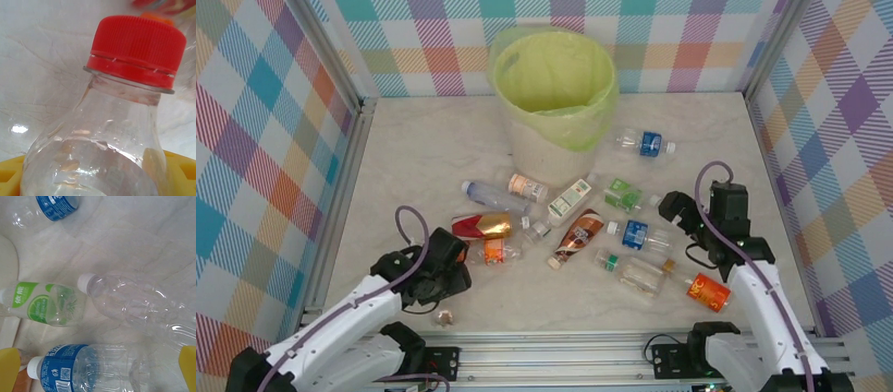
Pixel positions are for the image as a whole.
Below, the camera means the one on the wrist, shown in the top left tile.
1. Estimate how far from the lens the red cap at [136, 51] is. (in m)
Its depth is about 0.058 metres.
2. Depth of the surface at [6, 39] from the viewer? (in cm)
Roughly 11.6 centimetres.
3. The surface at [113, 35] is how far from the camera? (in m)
Depth: 0.061 metres.
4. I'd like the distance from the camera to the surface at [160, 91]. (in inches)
Close to 2.5 inches.
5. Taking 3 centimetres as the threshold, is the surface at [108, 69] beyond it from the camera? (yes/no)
Yes
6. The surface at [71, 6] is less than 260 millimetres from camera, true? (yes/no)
Yes
